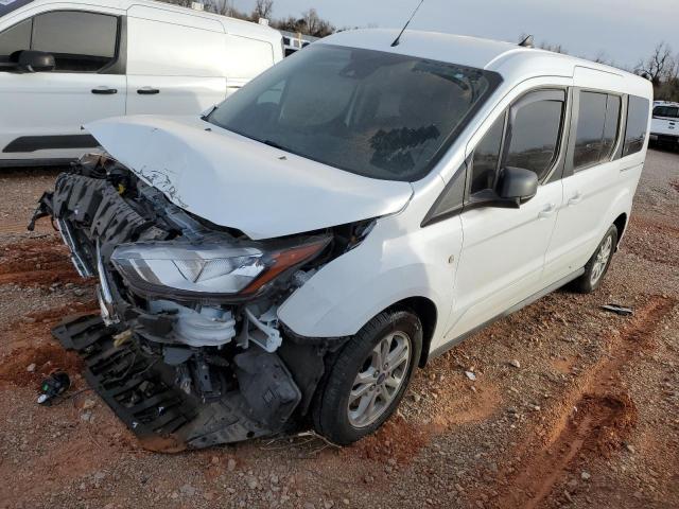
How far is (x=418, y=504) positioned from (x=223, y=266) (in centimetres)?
146

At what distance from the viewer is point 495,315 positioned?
4020 mm

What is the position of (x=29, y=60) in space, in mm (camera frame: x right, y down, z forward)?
(-3181, -1985, 6289)

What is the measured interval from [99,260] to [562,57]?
3.16 m

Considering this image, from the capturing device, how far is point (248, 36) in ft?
27.8

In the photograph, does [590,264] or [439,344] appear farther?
[590,264]

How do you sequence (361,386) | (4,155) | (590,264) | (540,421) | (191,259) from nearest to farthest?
(191,259)
(361,386)
(540,421)
(590,264)
(4,155)

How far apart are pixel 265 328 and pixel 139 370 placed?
3.36 ft

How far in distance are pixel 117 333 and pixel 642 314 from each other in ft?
15.0

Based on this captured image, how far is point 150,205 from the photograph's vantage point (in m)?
3.28

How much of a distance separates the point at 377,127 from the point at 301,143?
0.44 m

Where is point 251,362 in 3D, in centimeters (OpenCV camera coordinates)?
(-40, 49, 278)

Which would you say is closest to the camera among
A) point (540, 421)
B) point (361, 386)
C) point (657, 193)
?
point (361, 386)

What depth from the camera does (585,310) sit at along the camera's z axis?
5.52m

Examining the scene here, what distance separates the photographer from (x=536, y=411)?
382cm

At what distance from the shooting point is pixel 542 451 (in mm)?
3449

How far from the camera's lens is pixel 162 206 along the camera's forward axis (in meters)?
3.22

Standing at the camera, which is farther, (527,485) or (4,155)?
(4,155)

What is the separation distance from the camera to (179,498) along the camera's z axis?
8.90 ft

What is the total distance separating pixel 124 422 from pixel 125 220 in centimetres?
99

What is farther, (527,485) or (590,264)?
(590,264)

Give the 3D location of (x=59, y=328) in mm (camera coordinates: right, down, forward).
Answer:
(-1687, 445, 3701)

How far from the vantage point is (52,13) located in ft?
21.5
